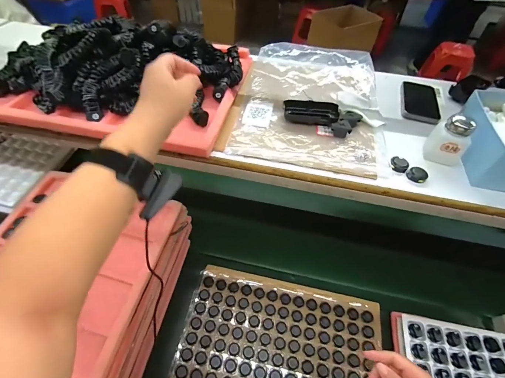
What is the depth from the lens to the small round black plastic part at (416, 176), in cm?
44.6
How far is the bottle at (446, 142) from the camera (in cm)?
45.2
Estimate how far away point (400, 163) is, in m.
0.452
